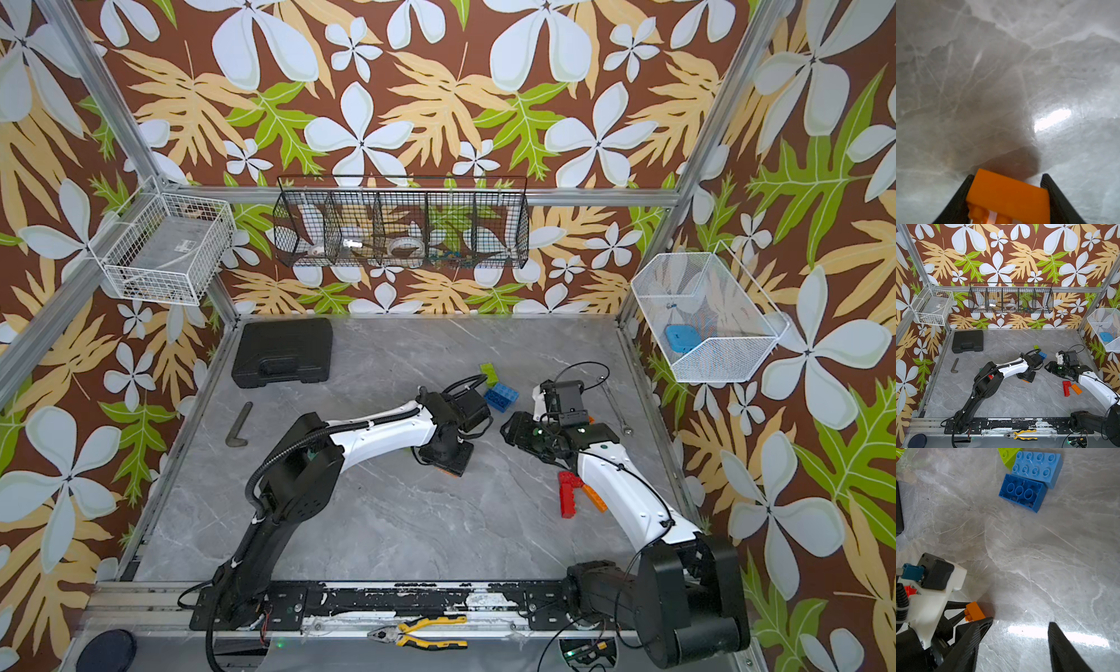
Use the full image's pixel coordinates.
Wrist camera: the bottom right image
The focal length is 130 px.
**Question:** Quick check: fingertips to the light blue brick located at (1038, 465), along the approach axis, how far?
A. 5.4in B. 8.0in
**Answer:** A

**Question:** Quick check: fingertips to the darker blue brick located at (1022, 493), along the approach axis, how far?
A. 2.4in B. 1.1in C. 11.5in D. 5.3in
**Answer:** D

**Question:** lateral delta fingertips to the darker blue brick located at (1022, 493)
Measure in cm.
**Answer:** right by 1.6cm

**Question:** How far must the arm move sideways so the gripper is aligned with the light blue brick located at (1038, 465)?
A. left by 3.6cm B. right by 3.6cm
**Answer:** B

